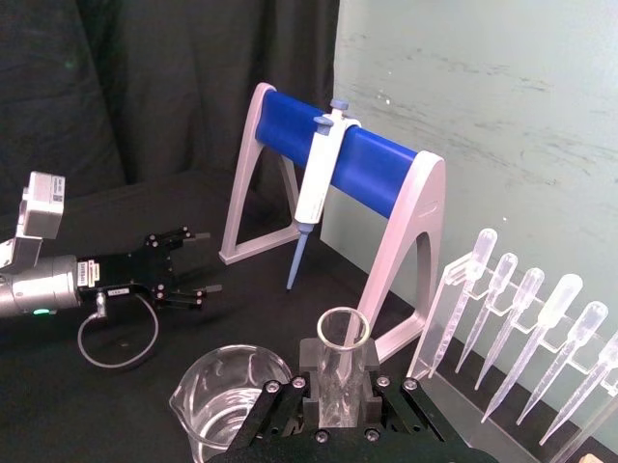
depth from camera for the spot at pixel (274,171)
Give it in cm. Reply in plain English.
The depth of the spot at pixel (274,171) is 98.8 cm.

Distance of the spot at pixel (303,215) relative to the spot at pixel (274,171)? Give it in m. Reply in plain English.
The estimated distance from the spot at pixel (303,215) to the spot at pixel (274,171) is 0.581 m.

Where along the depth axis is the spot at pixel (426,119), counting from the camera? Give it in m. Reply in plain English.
The camera is separated from the spot at pixel (426,119) by 0.775 m.

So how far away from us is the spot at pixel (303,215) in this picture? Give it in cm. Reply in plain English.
Measured from the camera, the spot at pixel (303,215) is 43.0 cm away.

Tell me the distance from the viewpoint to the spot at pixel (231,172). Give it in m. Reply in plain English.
The spot at pixel (231,172) appears at a camera distance of 0.902 m.

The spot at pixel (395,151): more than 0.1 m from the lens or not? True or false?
True

